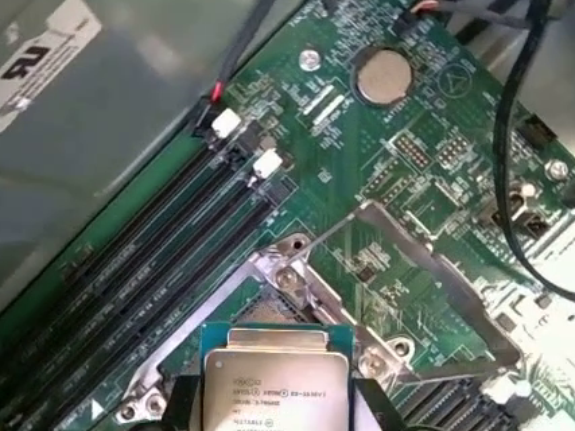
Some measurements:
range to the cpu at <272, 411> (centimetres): 13.8
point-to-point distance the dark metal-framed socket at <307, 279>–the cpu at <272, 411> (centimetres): 6.4
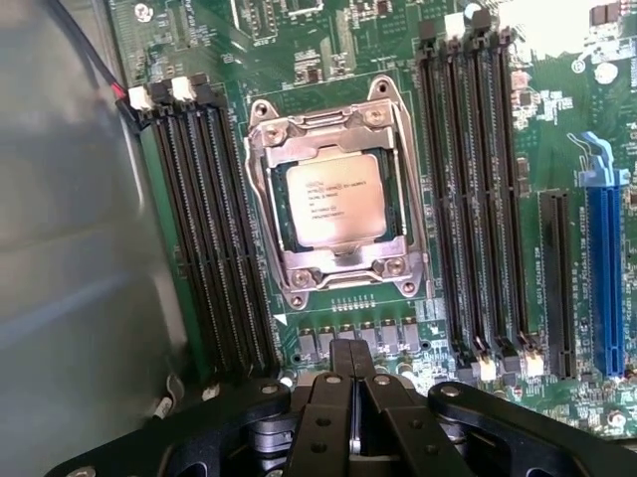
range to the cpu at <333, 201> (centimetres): 17.9
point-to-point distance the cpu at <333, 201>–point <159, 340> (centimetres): 11.1
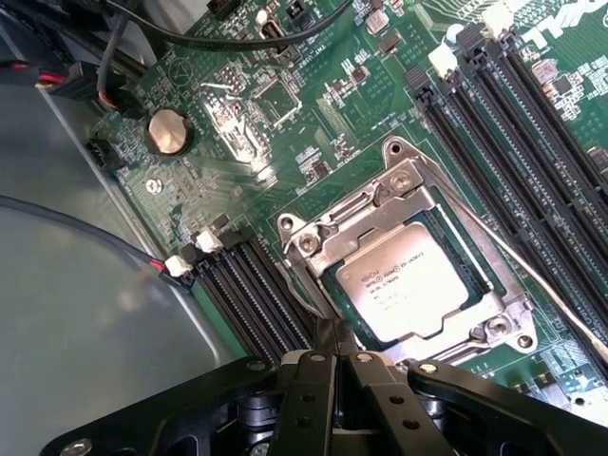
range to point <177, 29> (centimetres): 18.3
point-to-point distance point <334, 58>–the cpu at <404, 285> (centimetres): 9.7
